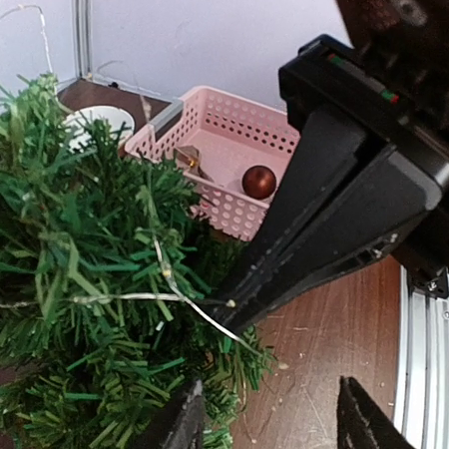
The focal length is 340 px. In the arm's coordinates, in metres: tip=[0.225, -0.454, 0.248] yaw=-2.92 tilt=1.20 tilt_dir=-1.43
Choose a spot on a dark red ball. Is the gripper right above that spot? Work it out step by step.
Dark red ball: at (260, 180)
Where the gripper would land: below the picture
Offset right in the picture ≈ 0.021 m
Offset up in the picture ≈ 0.326 m
Picture right, in the arm's axes = (cos(yaw), sin(yaw)) = (cos(-2.92), sin(-2.92)) = (-0.976, -0.220)
Picture up, in the arm's axes = (-sin(yaw), cos(yaw)) = (0.220, -0.976)
Move = offset right · picture right + offset up · picture up = 0.021 · (-0.976, -0.220) + 0.326 · (0.220, -0.976) = (0.051, -0.323) m
New position = tip + move = (0.225, -0.454) + (0.051, -0.323) = (0.276, -0.777) m
Length of the move = √(0.051² + (-0.323)²) = 0.327 m
Lined up (within 0.02 m)? 0.327 ≥ 0.02, so no
